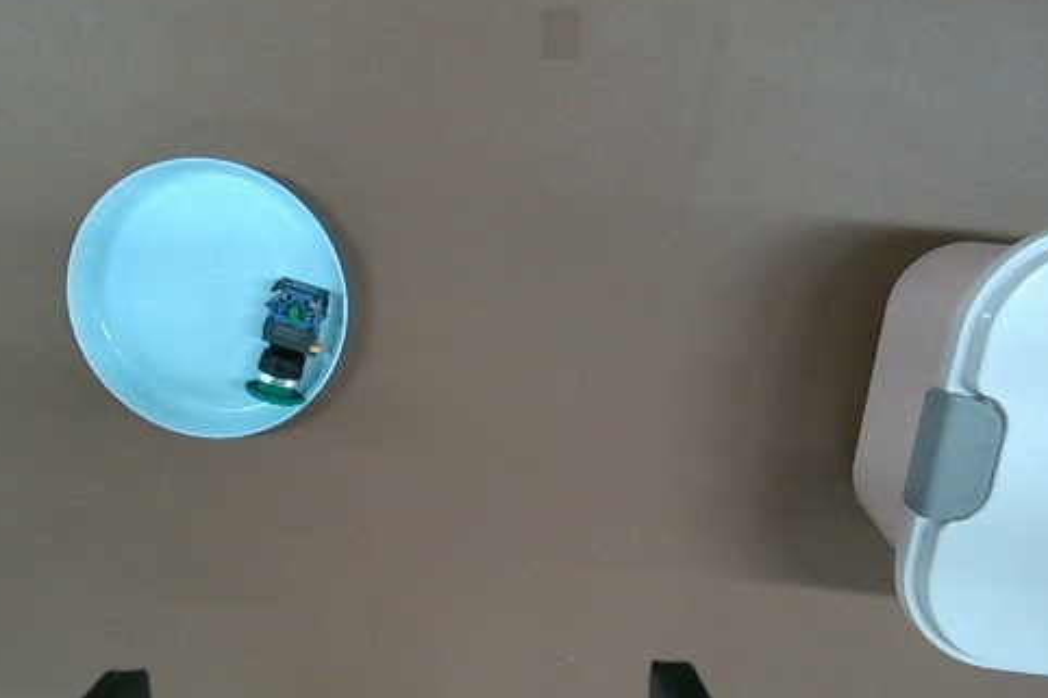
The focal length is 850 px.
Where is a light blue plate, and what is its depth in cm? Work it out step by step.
Position in the image: (179, 255)
Endpoints: (207, 159), (207, 435)
Apparent size = 435 - 159 = 276 px
Physical size ≈ 18.2 cm
Distance = focal length · physical size / apparent size = 850 · 18.2 / 276 = 56.1 cm
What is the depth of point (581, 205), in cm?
53.8
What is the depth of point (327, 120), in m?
0.532
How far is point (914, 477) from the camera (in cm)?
42.0
